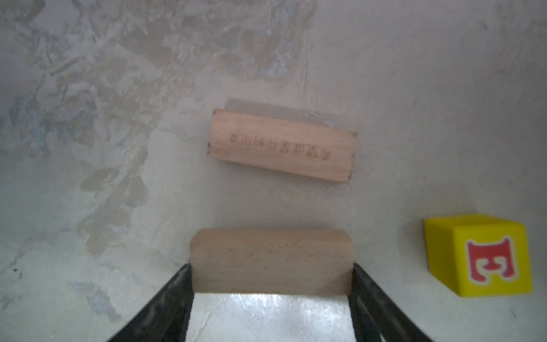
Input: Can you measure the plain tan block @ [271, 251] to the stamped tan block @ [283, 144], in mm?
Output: Approximately 48 millimeters.
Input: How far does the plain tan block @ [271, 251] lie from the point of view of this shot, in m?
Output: Looks like 0.088 meters.
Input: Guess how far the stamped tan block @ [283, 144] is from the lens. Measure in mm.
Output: 98 millimeters.
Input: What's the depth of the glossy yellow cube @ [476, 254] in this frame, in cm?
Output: I'd say 8.3 centimeters.
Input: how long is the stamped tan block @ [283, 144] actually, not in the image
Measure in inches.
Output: Around 2.9 inches, longest side.
